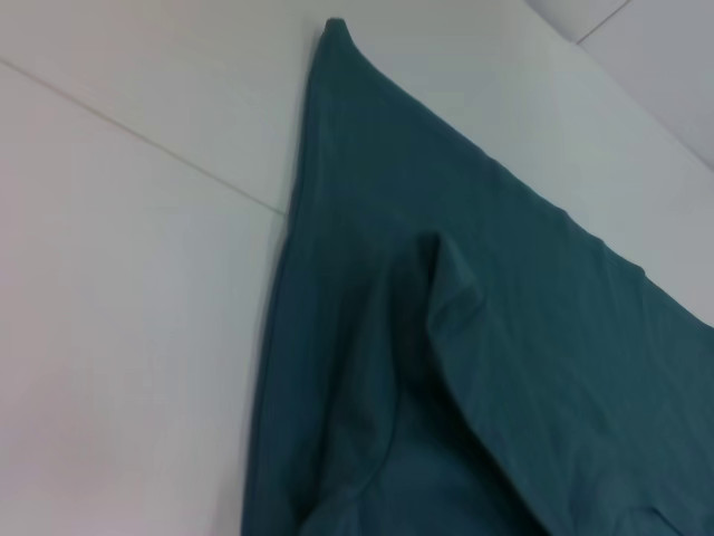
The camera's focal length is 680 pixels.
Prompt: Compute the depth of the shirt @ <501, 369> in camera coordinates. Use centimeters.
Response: 41 cm

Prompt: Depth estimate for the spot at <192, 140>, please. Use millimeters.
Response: 346 mm

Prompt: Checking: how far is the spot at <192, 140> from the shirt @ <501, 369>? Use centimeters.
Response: 22 cm

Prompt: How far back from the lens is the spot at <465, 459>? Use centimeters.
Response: 35 cm

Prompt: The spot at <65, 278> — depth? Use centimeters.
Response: 26 cm

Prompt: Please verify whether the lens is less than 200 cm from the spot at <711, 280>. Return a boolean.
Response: True

